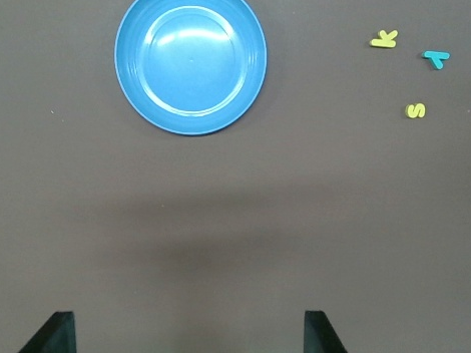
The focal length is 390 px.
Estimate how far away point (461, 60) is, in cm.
53.0
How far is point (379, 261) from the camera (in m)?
0.585
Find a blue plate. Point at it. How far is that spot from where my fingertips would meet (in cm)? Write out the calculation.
Where the fingertips would meet: at (191, 319), depth ~ 16.4 cm
Blue plate: at (190, 42), depth ~ 51.3 cm
Forward = object depth - fingertip depth = 51.3 - 16.4 = 34.9 cm
Right of the fingertips ~ -2.2 cm
Down from the fingertips ~ -23.5 cm
Distance = sqrt(forward**2 + right**2 + down**2) = sqrt(34.9**2 + (-2.2)**2 + (-23.5)**2) = 42.1 cm
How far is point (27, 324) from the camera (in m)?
0.595
